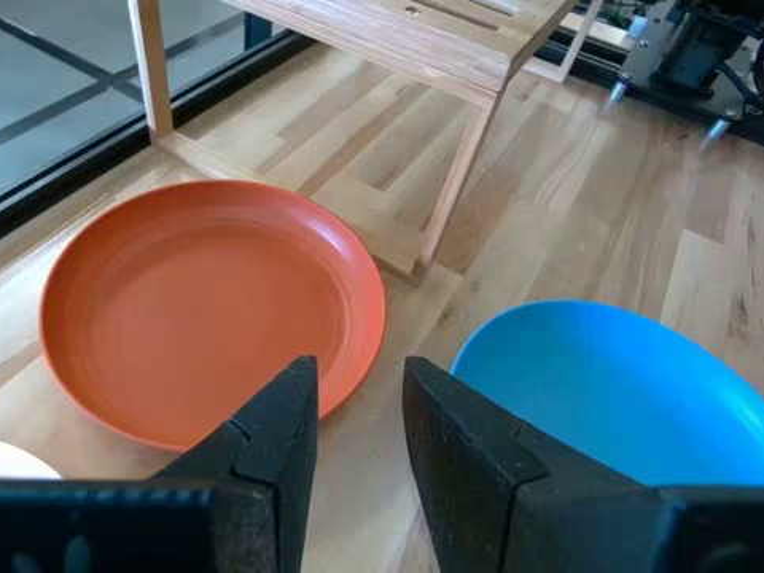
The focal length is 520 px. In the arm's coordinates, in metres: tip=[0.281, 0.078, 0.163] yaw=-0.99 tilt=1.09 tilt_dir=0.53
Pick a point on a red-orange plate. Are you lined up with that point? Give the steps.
Red-orange plate: at (207, 311)
Going straight down, the gripper lands: below the picture
Gap right in the picture ≈ -0.066 m
Gap up in the picture ≈ 0.151 m
Picture right, in the arm's axes = (cos(yaw), sin(yaw)) = (cos(-0.99), sin(-0.99)) = (0.549, -0.836)
Picture up, in the arm's axes = (-sin(yaw), cos(yaw)) = (0.836, 0.549)
Move = gap right × picture right + gap up × picture up = -0.066 × (0.549, -0.836) + 0.151 × (0.836, 0.549) = (0.090, 0.138) m
Goal = tip + move = (0.281, 0.078) + (0.090, 0.138) = (0.371, 0.216) m
Distance to move = √(0.090² + 0.138²) = 0.165 m
Lined up (within 0.02 m)? 0.165 ≥ 0.02, so no
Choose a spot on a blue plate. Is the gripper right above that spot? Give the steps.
Blue plate: at (604, 400)
Going straight down, the gripper lands: below the picture
Gap right in the picture ≈ 0.180 m
Gap up in the picture ≈ 0.102 m
Picture right, in the arm's axes = (cos(yaw), sin(yaw)) = (cos(-0.99), sin(-0.99)) = (0.549, -0.836)
Picture up, in the arm's axes = (-sin(yaw), cos(yaw)) = (0.836, 0.549)
Move = gap right × picture right + gap up × picture up = 0.180 × (0.549, -0.836) + 0.102 × (0.836, 0.549) = (0.184, -0.094) m
Goal = tip + move = (0.281, 0.078) + (0.184, -0.094) = (0.465, -0.016) m
Distance to move = √(0.184² + (-0.094)²) = 0.207 m
Lined up (within 0.02 m)? 0.207 ≥ 0.02, so no
